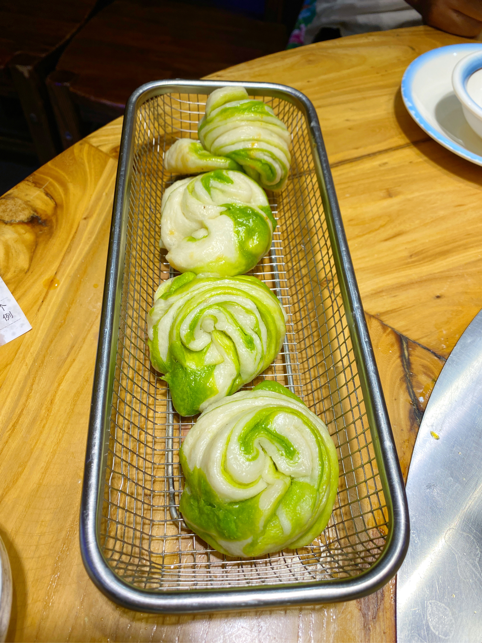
[request] What is the distance between the point at (78, 418) and the green and white swirl bun @ (257, 472), measured point to point in metres?
[reply] 0.095 m
[request] What's the depth of the green and white swirl bun @ (257, 472) in this frame in metres?
[reply] 0.249 m
[request] How far into the scene is the point at (78, 418), counting from the camera in metres?
[reply] 0.293 m
[request] So how far away from us is the point at (422, 291) in this picture in metres?
[reply] 0.351 m
